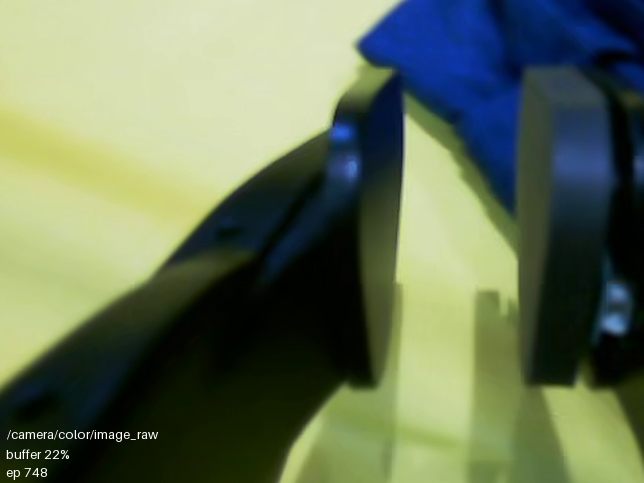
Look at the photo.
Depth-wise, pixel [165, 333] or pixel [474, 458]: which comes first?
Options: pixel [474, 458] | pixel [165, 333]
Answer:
pixel [165, 333]
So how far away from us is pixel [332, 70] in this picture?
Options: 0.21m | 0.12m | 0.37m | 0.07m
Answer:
0.21m
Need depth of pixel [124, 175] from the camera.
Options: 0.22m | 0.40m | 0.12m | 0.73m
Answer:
0.22m
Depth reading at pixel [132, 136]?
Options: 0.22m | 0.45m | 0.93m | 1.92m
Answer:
0.22m
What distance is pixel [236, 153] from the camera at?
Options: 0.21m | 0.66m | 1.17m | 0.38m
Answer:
0.21m
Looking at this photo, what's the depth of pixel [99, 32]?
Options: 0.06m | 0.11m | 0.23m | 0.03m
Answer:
0.23m
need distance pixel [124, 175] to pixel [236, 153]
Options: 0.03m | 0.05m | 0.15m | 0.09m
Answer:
0.03m
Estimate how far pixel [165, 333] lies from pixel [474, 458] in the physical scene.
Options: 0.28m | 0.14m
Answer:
0.14m
